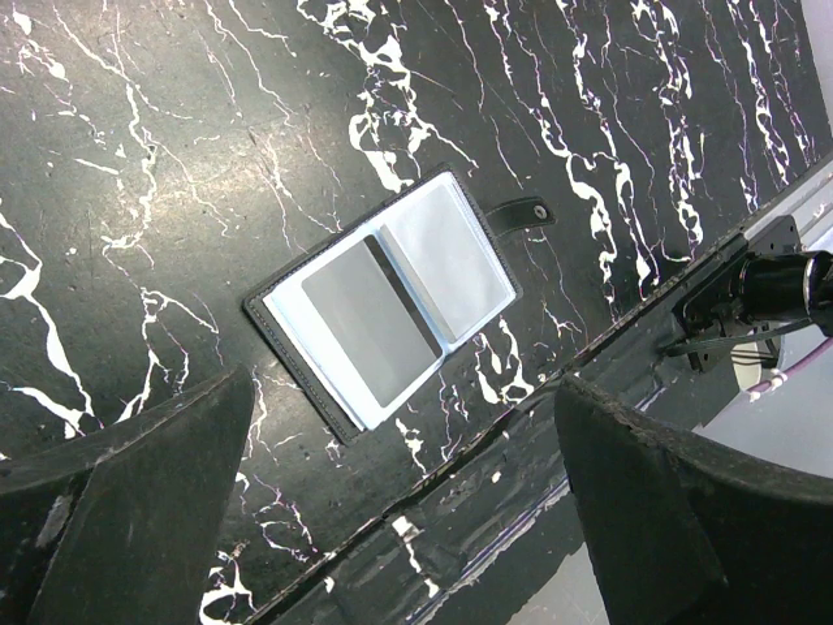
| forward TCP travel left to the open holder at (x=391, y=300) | 11.5 cm |
